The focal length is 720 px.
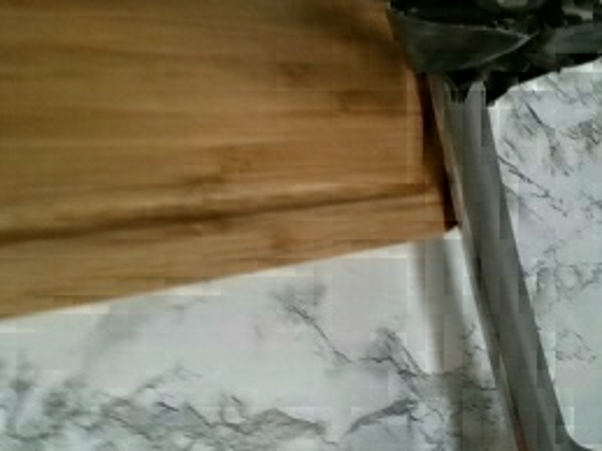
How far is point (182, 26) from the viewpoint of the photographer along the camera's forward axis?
0.17 metres

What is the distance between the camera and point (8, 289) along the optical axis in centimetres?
14.7

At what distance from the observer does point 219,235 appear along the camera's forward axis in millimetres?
176

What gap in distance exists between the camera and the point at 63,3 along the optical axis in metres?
0.16

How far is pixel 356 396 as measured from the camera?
0.22 m

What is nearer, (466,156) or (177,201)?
(177,201)

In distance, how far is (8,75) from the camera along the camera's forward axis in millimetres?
149

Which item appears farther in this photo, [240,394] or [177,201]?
[240,394]

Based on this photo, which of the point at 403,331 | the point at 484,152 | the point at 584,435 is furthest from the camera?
the point at 584,435

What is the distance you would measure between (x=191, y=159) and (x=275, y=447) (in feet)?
0.28

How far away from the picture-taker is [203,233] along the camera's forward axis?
0.17 meters

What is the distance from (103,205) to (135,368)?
0.145 feet

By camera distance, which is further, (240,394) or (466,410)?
(466,410)

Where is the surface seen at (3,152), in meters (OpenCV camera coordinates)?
(-0.059, -0.015, 0.148)

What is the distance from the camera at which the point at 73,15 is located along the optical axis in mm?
158

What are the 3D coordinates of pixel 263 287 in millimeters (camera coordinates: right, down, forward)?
(-10, 17, 205)

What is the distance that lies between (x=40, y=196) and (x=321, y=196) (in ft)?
0.24

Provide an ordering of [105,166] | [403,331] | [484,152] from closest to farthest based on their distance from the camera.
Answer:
1. [105,166]
2. [484,152]
3. [403,331]

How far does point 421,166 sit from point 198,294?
0.08 m

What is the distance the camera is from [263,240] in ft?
0.60

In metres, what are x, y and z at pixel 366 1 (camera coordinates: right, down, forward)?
(0.019, -0.066, 0.210)

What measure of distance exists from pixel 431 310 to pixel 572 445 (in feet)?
0.20
